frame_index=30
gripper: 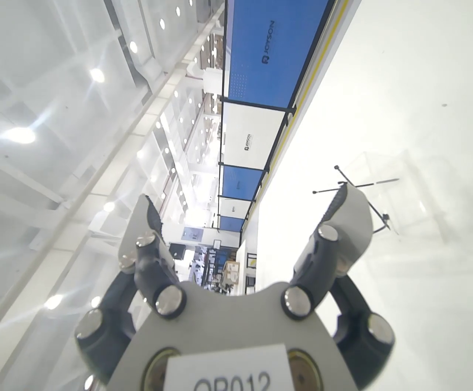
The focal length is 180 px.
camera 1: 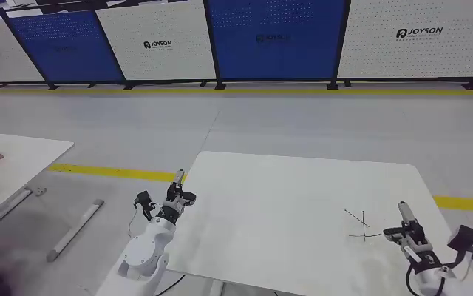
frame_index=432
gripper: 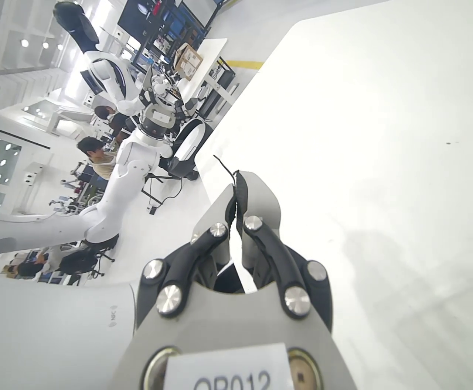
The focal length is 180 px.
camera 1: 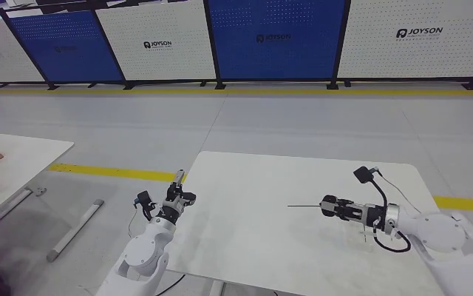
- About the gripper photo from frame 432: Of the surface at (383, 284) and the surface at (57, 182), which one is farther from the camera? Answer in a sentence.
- Measured from the camera, the farther of the surface at (57, 182) and the surface at (383, 284) is the surface at (57, 182).
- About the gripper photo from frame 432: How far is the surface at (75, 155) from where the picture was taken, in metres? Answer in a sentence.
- From the lens, the surface at (75, 155) is about 4.11 meters away.
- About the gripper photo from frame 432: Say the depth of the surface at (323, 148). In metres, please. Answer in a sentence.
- Relative to the camera, the surface at (323, 148) sits at a depth of 0.31 meters.
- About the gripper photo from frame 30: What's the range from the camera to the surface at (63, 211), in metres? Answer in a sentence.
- The surface at (63, 211) sits 3.64 meters from the camera.
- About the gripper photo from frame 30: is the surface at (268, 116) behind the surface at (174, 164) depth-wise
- nope
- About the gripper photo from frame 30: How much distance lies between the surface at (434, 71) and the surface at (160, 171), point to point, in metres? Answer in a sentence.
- distance from the surface at (434, 71) to the surface at (160, 171) is roughly 6.48 meters
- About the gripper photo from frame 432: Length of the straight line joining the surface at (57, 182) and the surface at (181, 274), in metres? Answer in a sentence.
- The surface at (57, 182) and the surface at (181, 274) are 5.83 meters apart.
